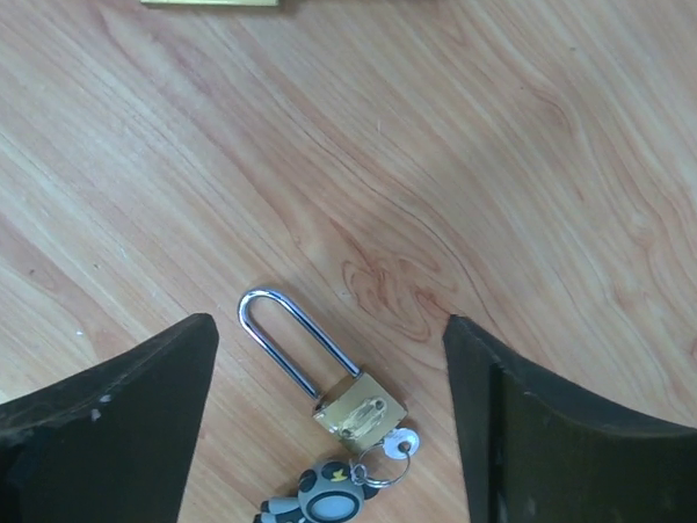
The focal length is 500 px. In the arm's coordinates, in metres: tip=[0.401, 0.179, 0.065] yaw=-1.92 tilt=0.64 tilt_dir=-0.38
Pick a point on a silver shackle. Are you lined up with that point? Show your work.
Silver shackle: at (260, 292)
Going straight down, the gripper lands at: (326, 286)
Error right in the image ≈ -0.026 m
Error up in the image ≈ -0.002 m
Image right, in the arm's axes = (cos(yaw), sin(yaw)) = (cos(-1.92), sin(-1.92)) = (-0.342, -0.940)
Image up, in the arm's axes = (-sin(yaw), cos(yaw)) = (0.940, -0.342)
Move = error right × image right + error up × image up = -0.026 × (-0.342, -0.940) + (-0.002) × (0.940, -0.342) = (0.007, 0.025) m
New position = tip + move = (0.401, 0.179) + (0.007, 0.025) = (0.408, 0.204) m
Length of the move = √(0.007² + 0.025²) = 0.026 m
Lined up (within 0.02 m)? 0.026 ≥ 0.02, so no
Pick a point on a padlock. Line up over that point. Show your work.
Padlock: at (360, 412)
Going straight down, the gripper lands at: (326, 286)
Error right in the image ≈ 0.013 m
Error up in the image ≈ -0.050 m
Image right, in the arm's axes = (cos(yaw), sin(yaw)) = (cos(-1.92), sin(-1.92)) = (-0.342, -0.940)
Image up, in the arm's axes = (-sin(yaw), cos(yaw)) = (0.940, -0.342)
Move = error right × image right + error up × image up = 0.013 × (-0.342, -0.940) + (-0.050) × (0.940, -0.342) = (-0.051, 0.005) m
New position = tip + move = (0.401, 0.179) + (-0.051, 0.005) = (0.350, 0.184) m
Length of the move = √((-0.051)² + 0.005²) = 0.051 m
Already lined up (within 0.02 m)? 0.051 ≥ 0.02, so no
